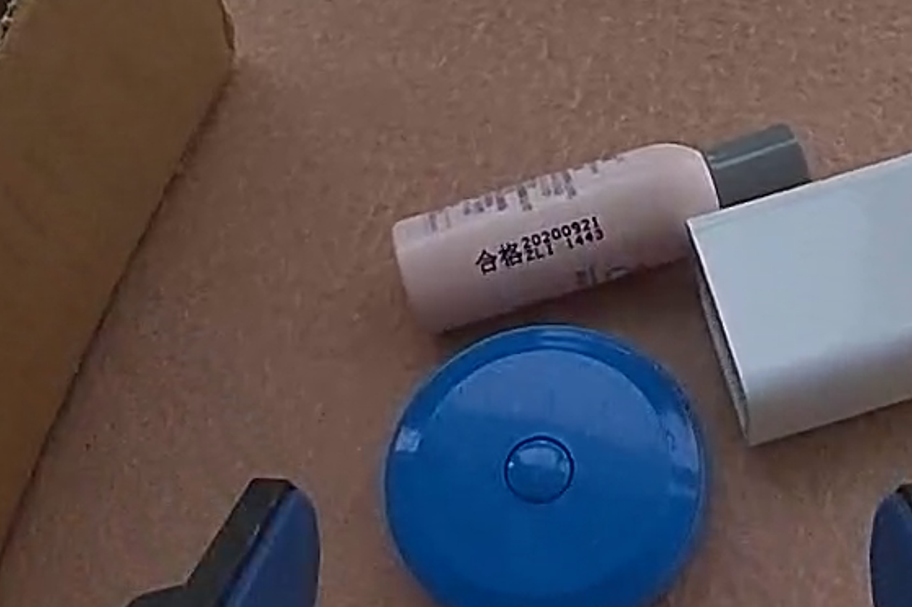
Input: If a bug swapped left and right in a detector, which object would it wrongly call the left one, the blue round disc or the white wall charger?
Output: The white wall charger
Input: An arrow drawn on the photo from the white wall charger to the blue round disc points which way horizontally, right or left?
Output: Left
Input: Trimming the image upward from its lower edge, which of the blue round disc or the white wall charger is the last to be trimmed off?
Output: The white wall charger
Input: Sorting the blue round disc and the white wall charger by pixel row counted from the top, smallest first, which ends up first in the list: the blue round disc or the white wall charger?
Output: The white wall charger
